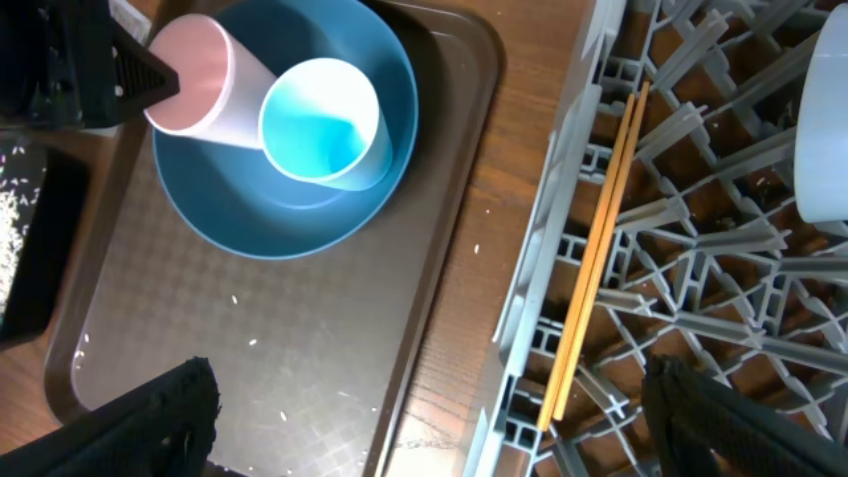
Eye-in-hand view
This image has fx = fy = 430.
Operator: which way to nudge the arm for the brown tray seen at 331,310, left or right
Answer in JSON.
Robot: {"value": "left"}
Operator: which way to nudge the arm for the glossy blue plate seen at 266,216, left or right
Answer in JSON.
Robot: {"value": "left"}
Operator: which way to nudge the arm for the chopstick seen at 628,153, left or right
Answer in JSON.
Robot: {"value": "right"}
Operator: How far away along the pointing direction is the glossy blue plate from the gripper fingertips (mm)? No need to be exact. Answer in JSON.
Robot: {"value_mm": 248}
